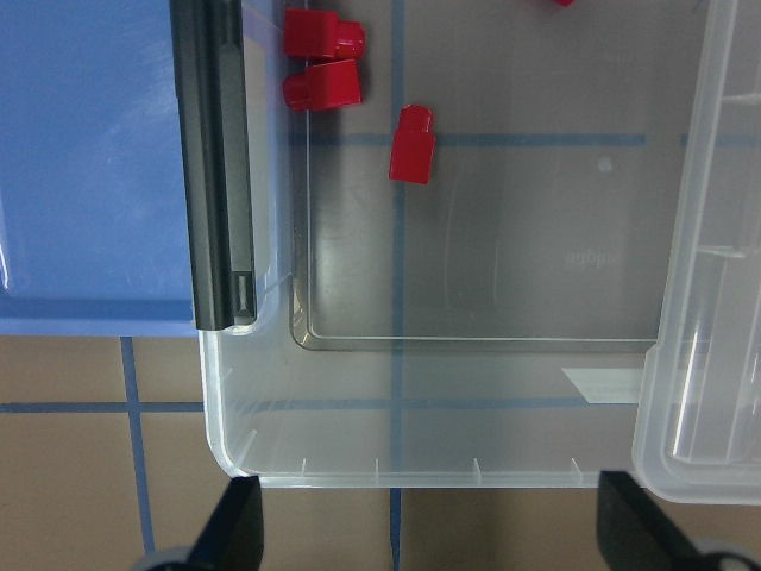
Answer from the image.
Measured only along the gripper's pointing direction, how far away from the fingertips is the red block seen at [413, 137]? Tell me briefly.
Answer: Approximately 10.8 inches.
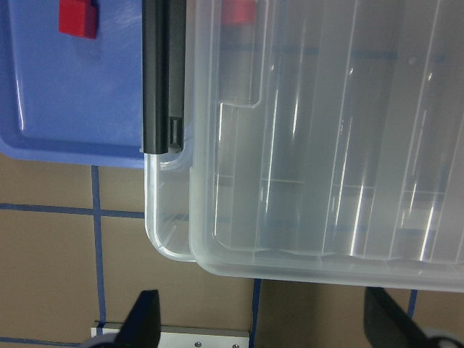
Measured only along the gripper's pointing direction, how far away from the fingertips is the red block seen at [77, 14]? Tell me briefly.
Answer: Approximately 10.1 inches.
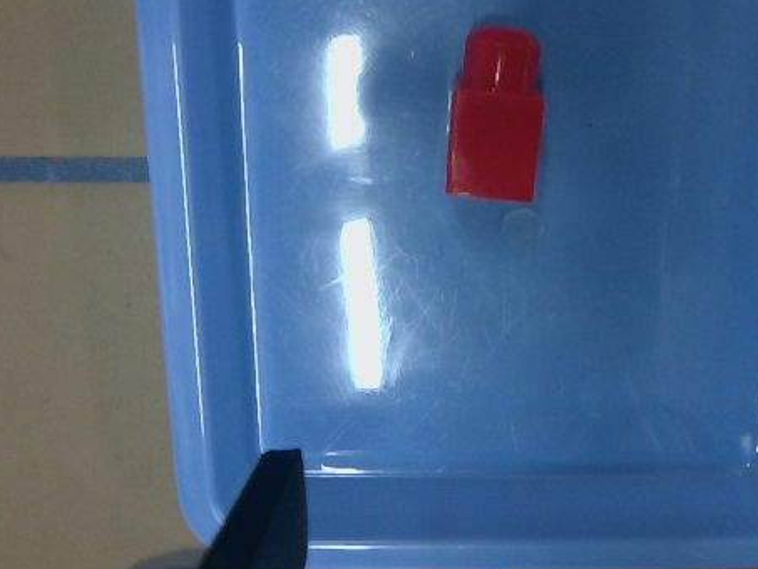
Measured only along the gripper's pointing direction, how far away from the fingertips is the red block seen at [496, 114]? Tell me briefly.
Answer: Approximately 4.4 inches.
